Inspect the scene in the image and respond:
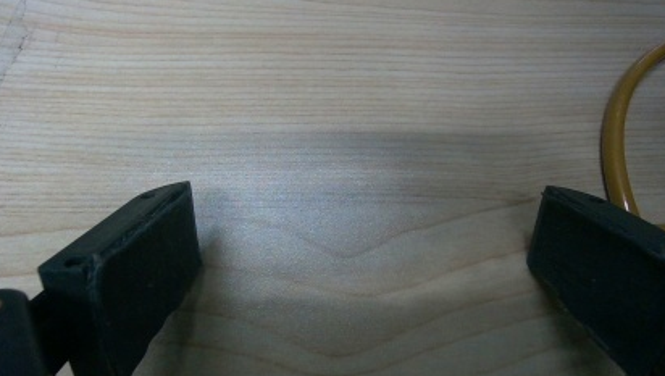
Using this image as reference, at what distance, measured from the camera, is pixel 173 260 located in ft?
0.254

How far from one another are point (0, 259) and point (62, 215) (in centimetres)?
1.8

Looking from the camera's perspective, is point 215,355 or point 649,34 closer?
point 215,355

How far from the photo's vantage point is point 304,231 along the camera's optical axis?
103 mm

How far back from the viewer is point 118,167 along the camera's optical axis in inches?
4.35

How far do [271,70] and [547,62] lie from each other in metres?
0.102

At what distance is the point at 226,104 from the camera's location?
0.120 meters

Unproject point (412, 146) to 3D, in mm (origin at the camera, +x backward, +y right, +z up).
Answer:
(-115, 26, 14)

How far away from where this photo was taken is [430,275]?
9.7 cm

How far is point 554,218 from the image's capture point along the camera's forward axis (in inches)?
3.24

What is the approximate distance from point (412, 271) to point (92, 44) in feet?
0.458

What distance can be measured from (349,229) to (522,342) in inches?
2.09

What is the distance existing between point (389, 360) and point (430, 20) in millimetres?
123

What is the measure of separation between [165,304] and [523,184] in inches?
4.09

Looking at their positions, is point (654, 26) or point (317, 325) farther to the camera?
point (654, 26)

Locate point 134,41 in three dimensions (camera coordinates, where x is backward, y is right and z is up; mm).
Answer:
(-131, -74, 55)

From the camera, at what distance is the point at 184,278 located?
0.283 ft

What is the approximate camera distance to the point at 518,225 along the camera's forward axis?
102 millimetres

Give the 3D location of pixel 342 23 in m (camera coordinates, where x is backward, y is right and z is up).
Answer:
(-0.136, 0.004, 0.064)

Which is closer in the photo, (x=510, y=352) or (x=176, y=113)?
(x=510, y=352)

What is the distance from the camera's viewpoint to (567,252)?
79 millimetres
